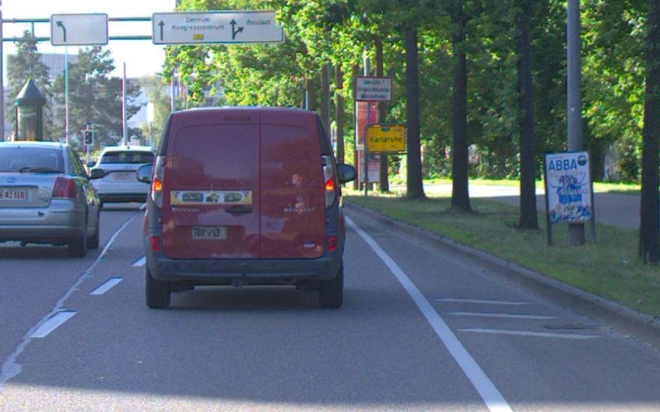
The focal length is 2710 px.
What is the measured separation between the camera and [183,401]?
1569cm

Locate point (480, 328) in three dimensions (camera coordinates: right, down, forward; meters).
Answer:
(1.19, 0.97, 21.50)

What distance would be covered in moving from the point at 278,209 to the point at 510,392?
22.4 ft

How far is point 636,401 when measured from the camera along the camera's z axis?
620 inches

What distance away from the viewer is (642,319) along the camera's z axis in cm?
2105

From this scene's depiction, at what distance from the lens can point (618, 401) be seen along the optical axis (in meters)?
15.9

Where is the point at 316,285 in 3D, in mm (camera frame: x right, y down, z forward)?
(-116, 672, 23019)

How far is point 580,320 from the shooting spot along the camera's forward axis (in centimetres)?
2267

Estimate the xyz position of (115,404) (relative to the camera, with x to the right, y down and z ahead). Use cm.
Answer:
(-123, 113, 1550)

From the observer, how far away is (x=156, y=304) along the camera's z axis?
81.4ft

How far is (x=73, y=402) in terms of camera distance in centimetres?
1555

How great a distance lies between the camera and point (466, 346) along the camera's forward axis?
19.7 metres

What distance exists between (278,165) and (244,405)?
24.6 feet

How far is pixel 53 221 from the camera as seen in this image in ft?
108

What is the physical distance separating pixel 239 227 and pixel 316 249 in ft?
2.22
